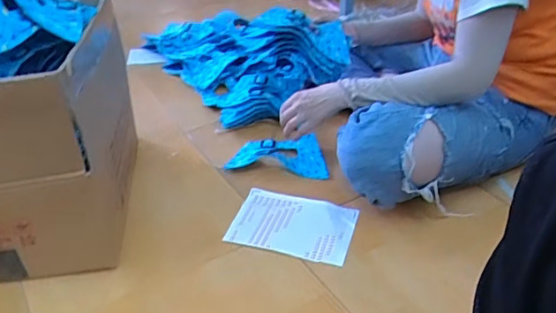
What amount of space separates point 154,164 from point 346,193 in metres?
0.470

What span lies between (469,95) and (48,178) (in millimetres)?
697

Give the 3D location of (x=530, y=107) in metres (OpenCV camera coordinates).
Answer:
(0.486, -0.094, 1.021)

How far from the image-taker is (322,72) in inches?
44.10

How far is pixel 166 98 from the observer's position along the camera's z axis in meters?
1.359

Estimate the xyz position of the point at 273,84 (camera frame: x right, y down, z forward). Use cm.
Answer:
(-1.1, -16.7, 123.7)

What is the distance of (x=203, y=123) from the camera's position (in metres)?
1.211

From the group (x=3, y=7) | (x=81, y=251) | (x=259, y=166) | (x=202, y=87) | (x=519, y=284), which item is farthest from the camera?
(x=202, y=87)

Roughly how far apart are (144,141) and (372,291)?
61.8 centimetres

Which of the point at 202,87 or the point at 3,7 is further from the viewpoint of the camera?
the point at 202,87

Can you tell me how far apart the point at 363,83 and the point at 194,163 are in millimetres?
391

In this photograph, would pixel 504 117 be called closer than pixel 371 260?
No

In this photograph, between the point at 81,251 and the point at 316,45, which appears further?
the point at 316,45

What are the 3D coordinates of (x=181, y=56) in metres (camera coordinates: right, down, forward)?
(-0.263, -0.273, 1.445)

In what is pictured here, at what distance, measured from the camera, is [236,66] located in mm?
1373

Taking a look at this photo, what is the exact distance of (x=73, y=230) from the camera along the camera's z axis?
816 mm

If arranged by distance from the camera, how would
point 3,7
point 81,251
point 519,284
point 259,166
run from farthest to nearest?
point 259,166 → point 81,251 → point 3,7 → point 519,284

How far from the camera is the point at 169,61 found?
1.462m

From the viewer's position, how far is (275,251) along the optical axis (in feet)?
2.894

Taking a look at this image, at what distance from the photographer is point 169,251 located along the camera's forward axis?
868 mm

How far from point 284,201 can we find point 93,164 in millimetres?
361

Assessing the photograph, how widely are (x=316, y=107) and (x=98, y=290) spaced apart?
1.579 ft

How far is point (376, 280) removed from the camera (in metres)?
0.829
